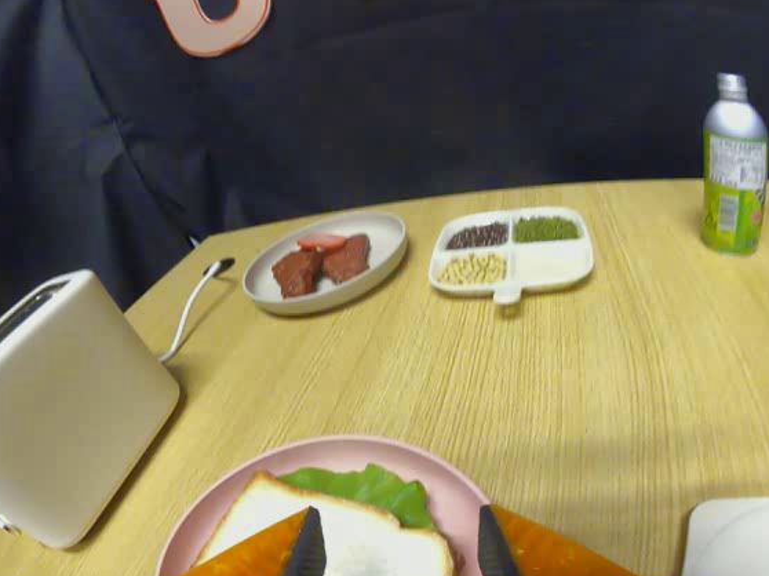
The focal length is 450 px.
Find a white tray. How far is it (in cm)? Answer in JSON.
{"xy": [543, 263], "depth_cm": 39.6}
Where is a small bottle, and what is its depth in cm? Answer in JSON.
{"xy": [733, 123], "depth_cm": 26.7}
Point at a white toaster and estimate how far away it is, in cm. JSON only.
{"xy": [40, 415], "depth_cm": 23.8}
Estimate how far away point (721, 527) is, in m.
0.16
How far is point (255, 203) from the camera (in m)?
0.93
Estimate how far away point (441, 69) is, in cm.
57.4
